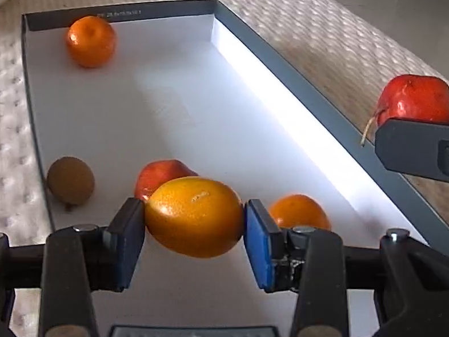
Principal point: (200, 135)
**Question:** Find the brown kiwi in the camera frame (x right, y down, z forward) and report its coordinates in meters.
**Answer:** (-0.064, 0.037, 0.211)

